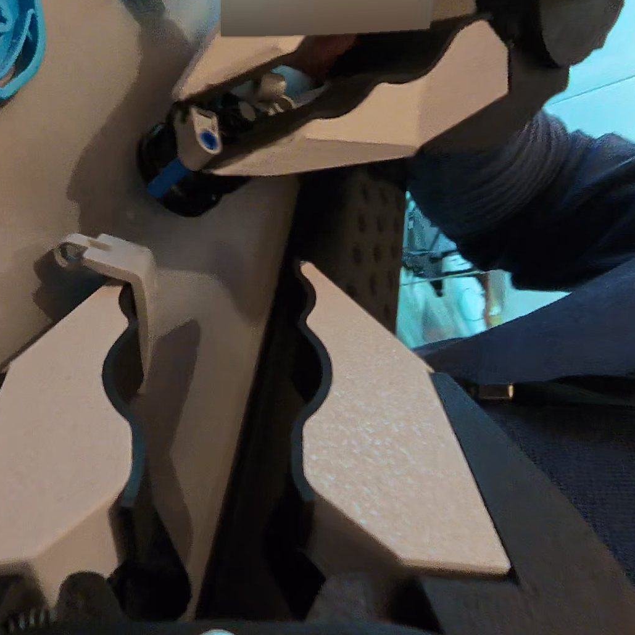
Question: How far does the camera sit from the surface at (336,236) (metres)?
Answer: Around 0.238 metres.

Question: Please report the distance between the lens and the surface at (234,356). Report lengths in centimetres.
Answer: Around 18.6 centimetres.

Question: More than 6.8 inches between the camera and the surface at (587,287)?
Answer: Yes.

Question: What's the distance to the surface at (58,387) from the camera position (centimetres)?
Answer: Around 8.1 centimetres.

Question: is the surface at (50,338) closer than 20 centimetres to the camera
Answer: Yes.

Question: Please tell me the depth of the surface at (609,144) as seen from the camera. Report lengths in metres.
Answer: Around 0.420 metres.

